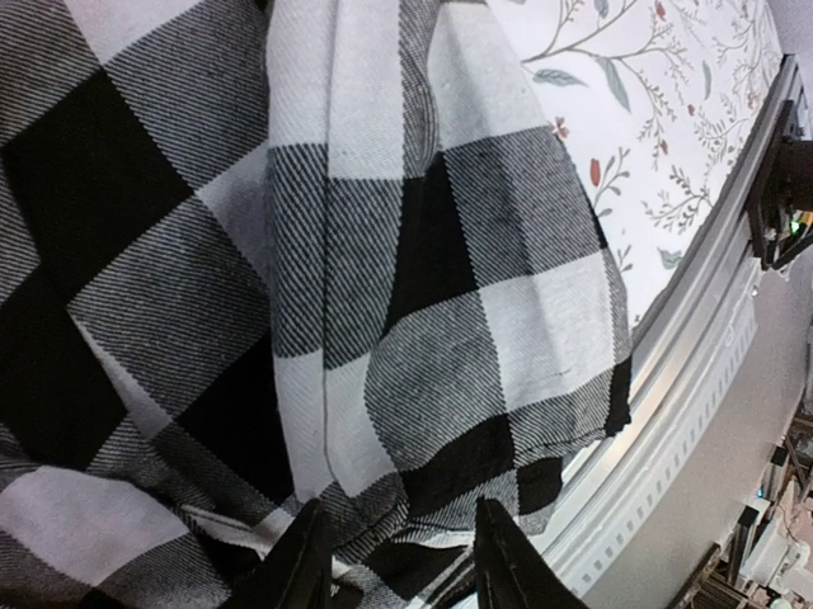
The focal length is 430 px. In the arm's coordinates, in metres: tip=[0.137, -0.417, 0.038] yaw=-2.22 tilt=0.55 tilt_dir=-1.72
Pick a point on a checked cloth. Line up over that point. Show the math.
Checked cloth: pixel (309, 267)
Going straight down, the gripper lands at: (379, 489)
Error right in the image ≈ -0.016 m
Error up in the image ≈ 0.059 m
Image right, in the arm's axes = (cos(yaw), sin(yaw)) = (cos(-2.22), sin(-2.22)) = (-0.605, -0.797)
Image up, in the arm's axes = (-sin(yaw), cos(yaw)) = (0.797, -0.605)
Move = error right * image right + error up * image up = -0.016 * (-0.605, -0.797) + 0.059 * (0.797, -0.605) = (0.057, -0.023) m
Target = tip + move = (0.137, -0.417) + (0.057, -0.023) = (0.194, -0.440) m
Distance to move = sqrt(0.057^2 + (-0.023)^2) = 0.061 m
Lined up before the move (within 0.02 m)? 0.061 >= 0.02, so no
